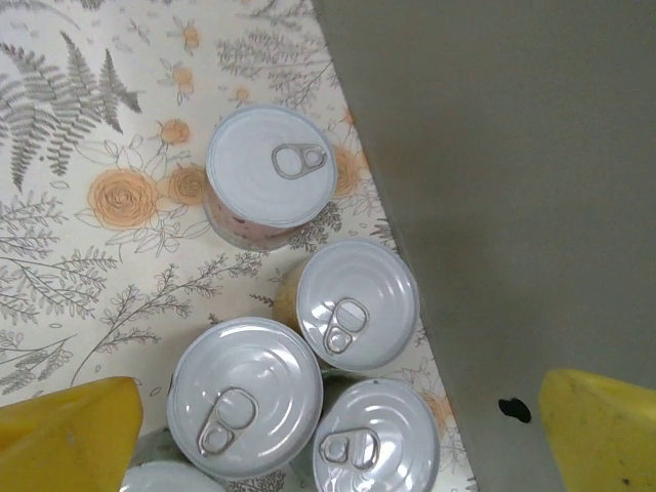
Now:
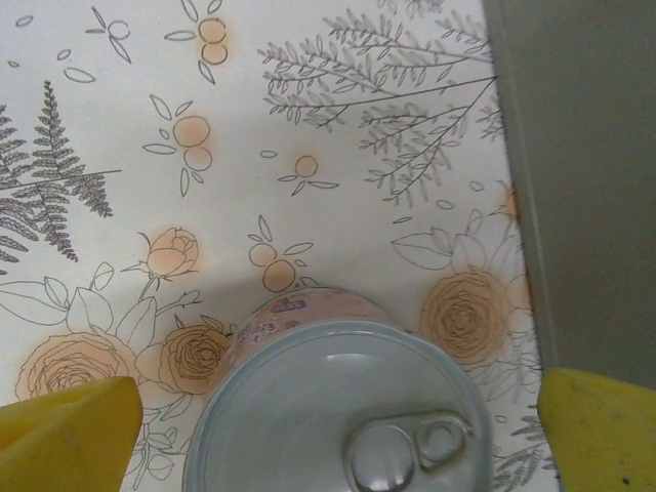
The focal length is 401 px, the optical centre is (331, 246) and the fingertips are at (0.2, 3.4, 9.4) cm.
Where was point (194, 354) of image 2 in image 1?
[188, 183]
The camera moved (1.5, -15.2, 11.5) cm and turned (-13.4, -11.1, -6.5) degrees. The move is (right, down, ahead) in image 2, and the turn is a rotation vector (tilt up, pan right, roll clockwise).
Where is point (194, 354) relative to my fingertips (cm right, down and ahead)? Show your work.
In image 1: (188, 183)
Lens distortion: small
Without the rotation = (188, 183) rotated by (13.4, 11.1, 6.5) degrees = (278, 75)
Parallax in y = 75 - 354 = -279 px
Pixels from centre = 75 - 246 = -171 px
Depth = (focal length × move down - pixels from centre × move ahead) / parallax = (401 × (-15.2) - (-171) × 11.5) / (-279) = (-6095.2 - (-1966.5)) / (-279) = -4128.7 / (-279) = 14.8 cm
Right of the camera = (x - centre x) × depth / focal length = (194 - 331) × 14.8 / 401 = -5.1 cm
Down from the camera = (y - centre y) × depth / focal length = (354 - 246) × 14.8 / 401 = 4.0 cm
Offset = (right, down, depth) - fingertips = (-5.1, 4.0, 14.8) - (0.2, 3.4, 9.4) = (-5.3, 0.6, 5.4) cm
Between the fingers? no
